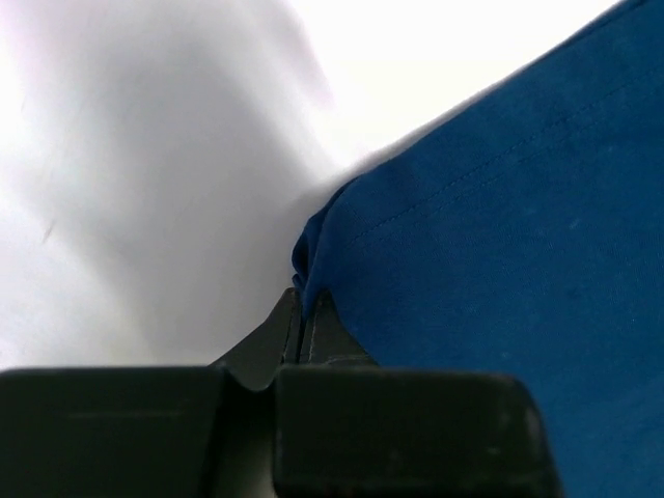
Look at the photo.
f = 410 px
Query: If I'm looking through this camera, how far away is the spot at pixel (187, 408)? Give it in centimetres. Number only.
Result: 3.5
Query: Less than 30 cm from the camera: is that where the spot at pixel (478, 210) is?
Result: Yes
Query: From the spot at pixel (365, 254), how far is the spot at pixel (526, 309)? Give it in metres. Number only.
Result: 0.069
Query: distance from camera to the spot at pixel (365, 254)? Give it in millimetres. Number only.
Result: 140
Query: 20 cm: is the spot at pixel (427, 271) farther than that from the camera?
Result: No
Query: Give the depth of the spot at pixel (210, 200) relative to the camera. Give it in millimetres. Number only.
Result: 130
